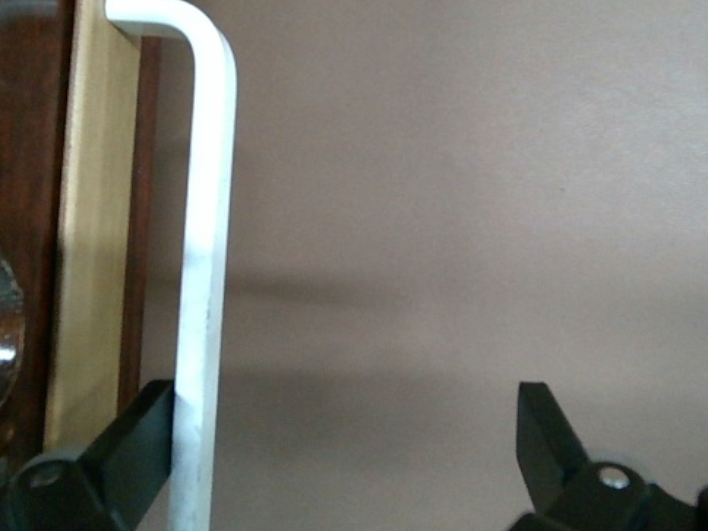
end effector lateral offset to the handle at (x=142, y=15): left 0.050 m
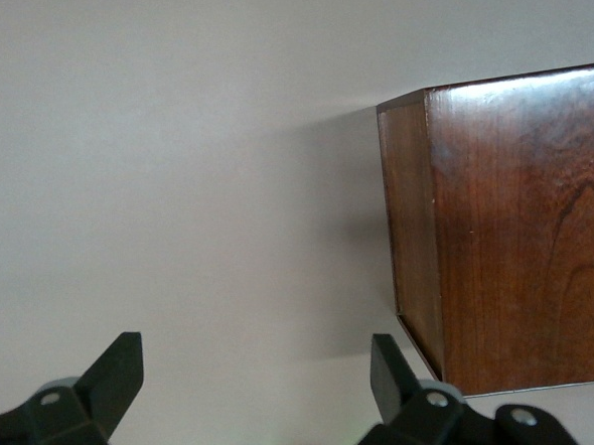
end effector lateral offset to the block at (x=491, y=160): right 0.222 m
